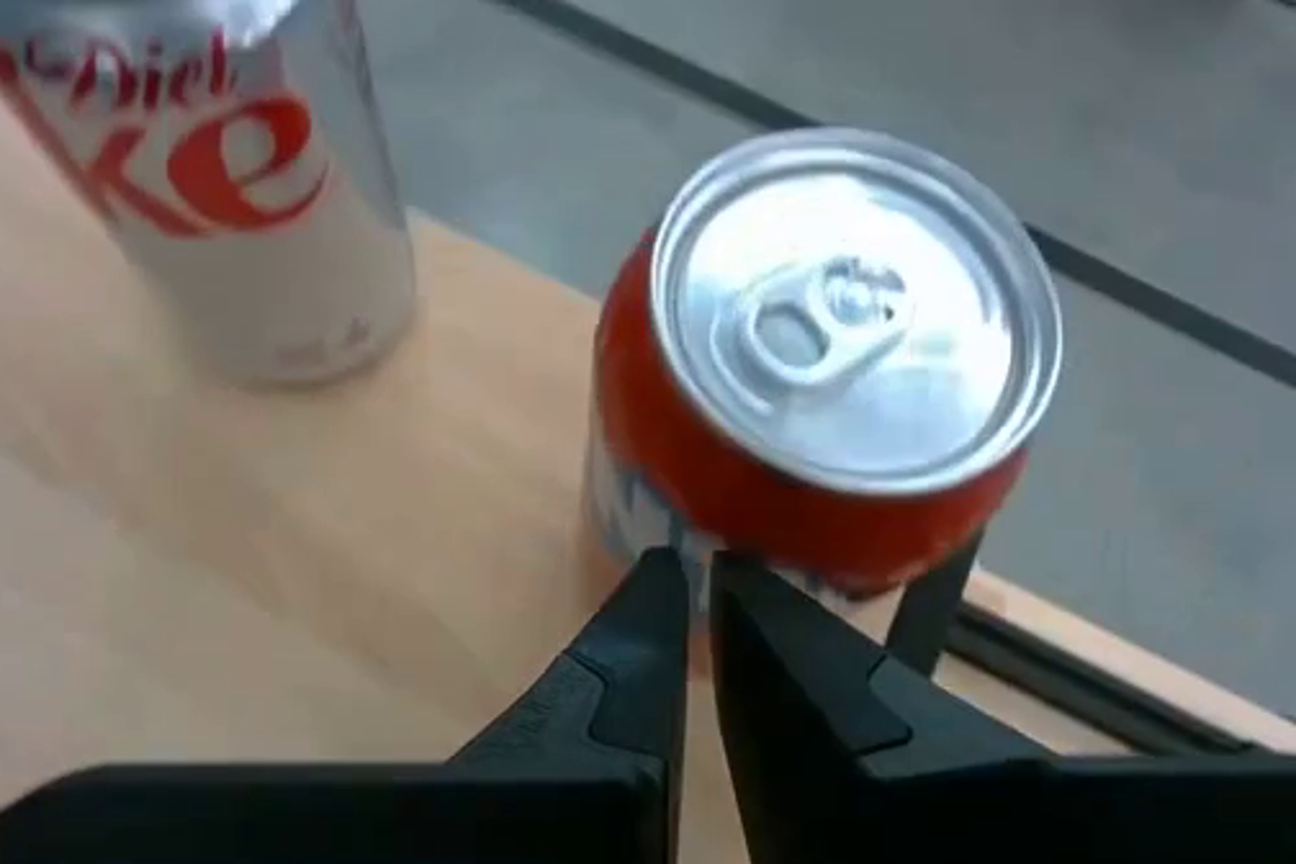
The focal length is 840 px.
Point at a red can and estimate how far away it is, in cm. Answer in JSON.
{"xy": [831, 333], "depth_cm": 11.0}
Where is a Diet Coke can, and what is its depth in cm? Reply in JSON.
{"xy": [186, 96], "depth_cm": 13.5}
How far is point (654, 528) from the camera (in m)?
0.125
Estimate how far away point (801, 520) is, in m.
0.109
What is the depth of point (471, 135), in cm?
151.4
